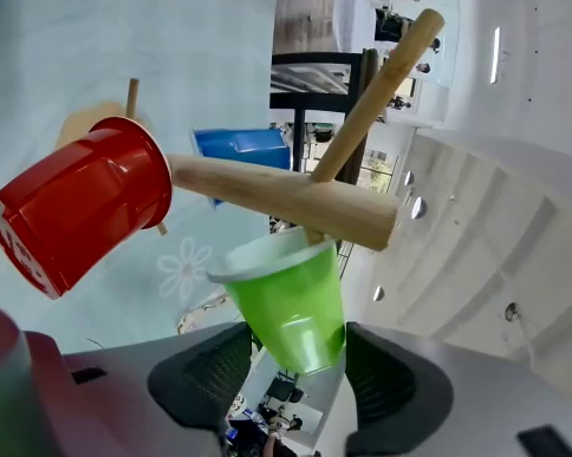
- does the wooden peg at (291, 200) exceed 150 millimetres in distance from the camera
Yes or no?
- No
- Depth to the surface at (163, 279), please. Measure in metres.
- That's 0.331 metres.
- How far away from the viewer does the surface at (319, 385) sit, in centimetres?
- The camera is 389.3 centimetres from the surface at (319, 385).
